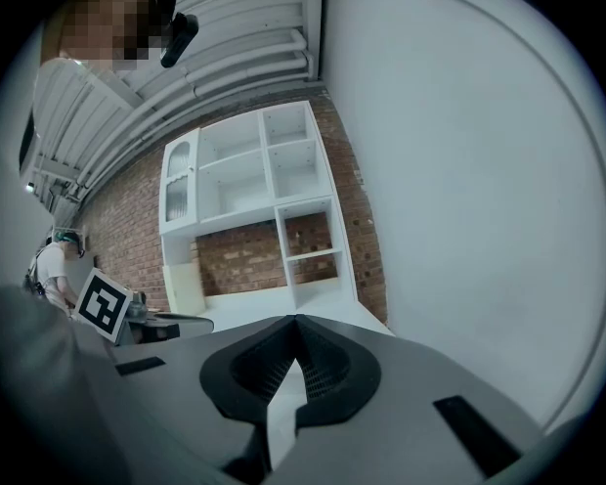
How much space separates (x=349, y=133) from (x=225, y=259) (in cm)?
128.4

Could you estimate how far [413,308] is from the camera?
61.6cm

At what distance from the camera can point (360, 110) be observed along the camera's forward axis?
0.69 m

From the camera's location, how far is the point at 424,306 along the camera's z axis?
1.750ft

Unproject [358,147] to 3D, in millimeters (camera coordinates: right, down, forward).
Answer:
(380, -654, 873)

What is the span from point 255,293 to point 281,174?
0.76 metres

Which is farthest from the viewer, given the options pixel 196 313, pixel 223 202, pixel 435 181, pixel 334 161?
pixel 334 161

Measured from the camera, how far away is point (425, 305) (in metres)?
0.53

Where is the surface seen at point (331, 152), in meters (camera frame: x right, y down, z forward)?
(0.212, -0.663, 0.971)

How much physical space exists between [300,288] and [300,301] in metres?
0.13

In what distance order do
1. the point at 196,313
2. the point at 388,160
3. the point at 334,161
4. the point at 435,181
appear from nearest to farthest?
the point at 435,181 → the point at 388,160 → the point at 196,313 → the point at 334,161

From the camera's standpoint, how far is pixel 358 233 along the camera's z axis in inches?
36.75

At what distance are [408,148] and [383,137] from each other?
0.19 metres

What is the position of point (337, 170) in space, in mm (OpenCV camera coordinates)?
(245, -505, 961)

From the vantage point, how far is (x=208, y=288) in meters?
0.93

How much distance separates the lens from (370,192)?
0.89m

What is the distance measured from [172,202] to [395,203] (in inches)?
47.21

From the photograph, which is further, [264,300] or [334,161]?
[334,161]

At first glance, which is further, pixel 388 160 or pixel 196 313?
pixel 196 313

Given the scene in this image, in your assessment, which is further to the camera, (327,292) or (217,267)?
(217,267)

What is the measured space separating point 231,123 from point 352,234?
3.437ft

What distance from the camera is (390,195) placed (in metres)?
0.69

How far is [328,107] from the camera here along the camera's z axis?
1.00 metres
